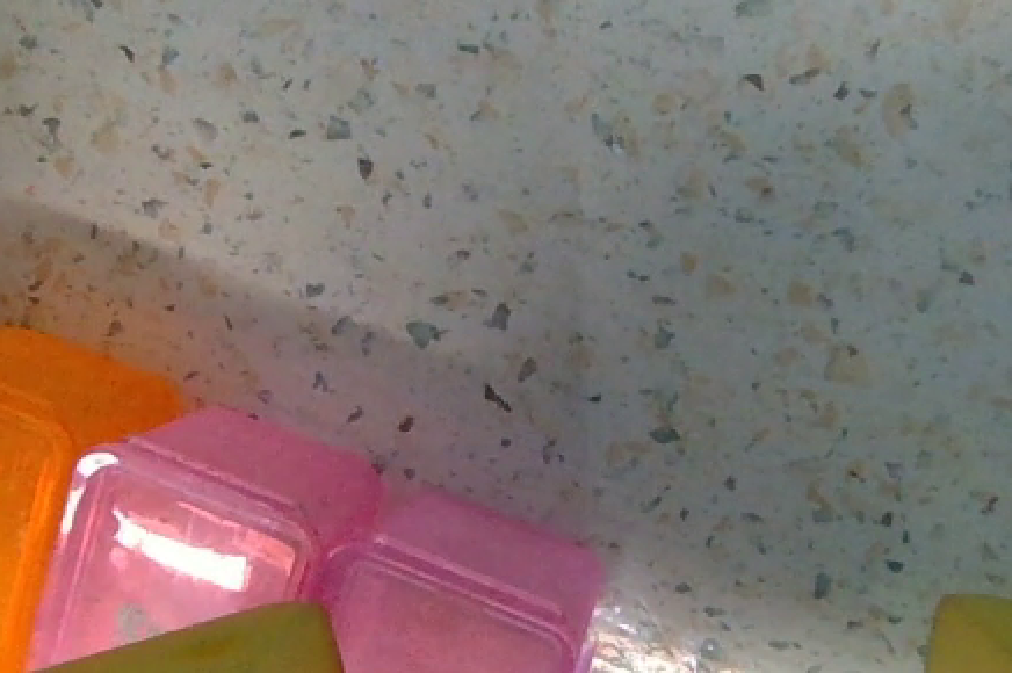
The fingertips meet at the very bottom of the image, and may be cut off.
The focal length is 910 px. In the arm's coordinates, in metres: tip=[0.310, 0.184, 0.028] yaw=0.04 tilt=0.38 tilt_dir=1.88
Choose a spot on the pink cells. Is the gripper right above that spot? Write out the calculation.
Pink cells: at (335, 611)
Where the gripper would land: (642, 573)
Gap right in the image ~ -0.030 m
Gap up in the image ~ 0.003 m
Image right, in the arm's axes = (cos(yaw), sin(yaw)) = (cos(0.04), sin(0.04)) = (0.999, 0.040)
Image up, in the arm's axes = (-sin(yaw), cos(yaw)) = (-0.040, 0.999)
Move = gap right * image right + gap up * image up = -0.030 * (0.999, 0.040) + 0.003 * (-0.040, 0.999) = (-0.030, 0.002) m
Goal = tip + move = (0.310, 0.184) + (-0.030, 0.002) = (0.280, 0.186) m
Length of the move = sqrt((-0.030)**2 + 0.002**2) = 0.030 m
Lined up (within 0.02 m)? 0.030 >= 0.02, so no
